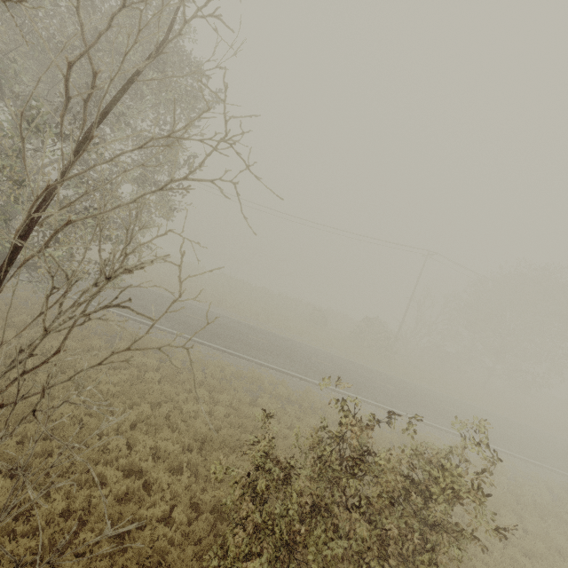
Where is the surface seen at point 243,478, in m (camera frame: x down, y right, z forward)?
(3.74, -0.77, 5.45)

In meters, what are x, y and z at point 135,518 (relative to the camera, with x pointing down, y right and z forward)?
(5.49, -3.47, 6.64)

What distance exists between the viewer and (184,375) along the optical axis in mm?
12508

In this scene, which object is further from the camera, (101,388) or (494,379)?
(494,379)

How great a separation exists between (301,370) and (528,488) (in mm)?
12354

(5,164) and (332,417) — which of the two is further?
(332,417)

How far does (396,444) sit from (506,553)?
479 centimetres

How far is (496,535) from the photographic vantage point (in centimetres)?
532

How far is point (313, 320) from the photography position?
32.8m

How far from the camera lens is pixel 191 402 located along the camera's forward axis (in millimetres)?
10977

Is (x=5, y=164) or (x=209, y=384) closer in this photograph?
(x=5, y=164)

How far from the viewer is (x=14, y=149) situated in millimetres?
6320

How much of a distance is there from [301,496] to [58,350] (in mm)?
5289

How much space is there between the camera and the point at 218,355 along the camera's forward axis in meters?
16.4

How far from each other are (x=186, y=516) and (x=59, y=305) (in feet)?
21.1

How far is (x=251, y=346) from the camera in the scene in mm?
19125

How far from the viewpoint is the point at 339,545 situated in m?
5.38

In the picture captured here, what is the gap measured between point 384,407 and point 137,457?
46.2 ft

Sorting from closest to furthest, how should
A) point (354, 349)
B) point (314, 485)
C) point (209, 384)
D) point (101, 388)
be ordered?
point (314, 485)
point (101, 388)
point (209, 384)
point (354, 349)

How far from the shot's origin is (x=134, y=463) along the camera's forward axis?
7.90 meters

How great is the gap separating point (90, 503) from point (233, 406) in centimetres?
604

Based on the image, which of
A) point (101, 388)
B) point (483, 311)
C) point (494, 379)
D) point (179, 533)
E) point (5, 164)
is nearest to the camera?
point (5, 164)
